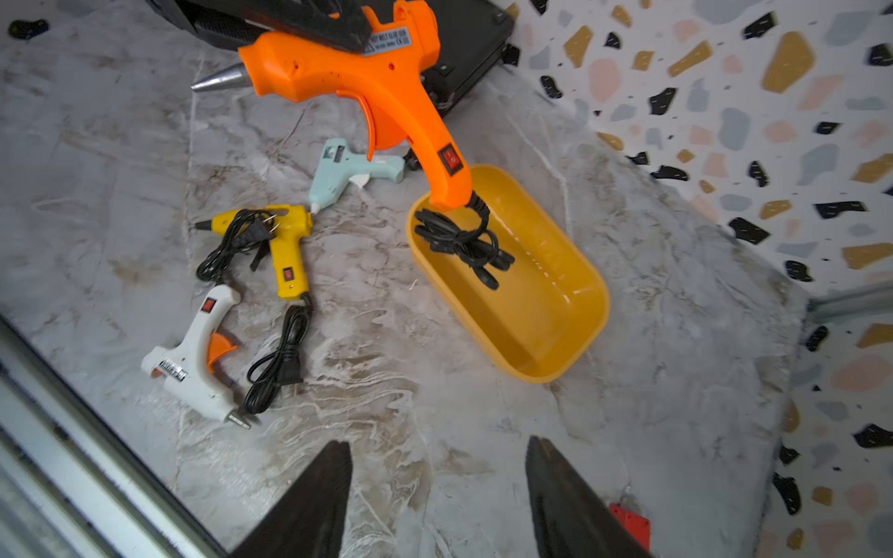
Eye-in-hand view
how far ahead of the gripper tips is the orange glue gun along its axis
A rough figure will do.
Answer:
0.12 metres
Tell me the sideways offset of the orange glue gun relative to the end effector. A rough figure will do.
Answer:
0.07 metres left
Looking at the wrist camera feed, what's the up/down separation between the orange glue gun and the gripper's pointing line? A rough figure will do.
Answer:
0.11 metres up
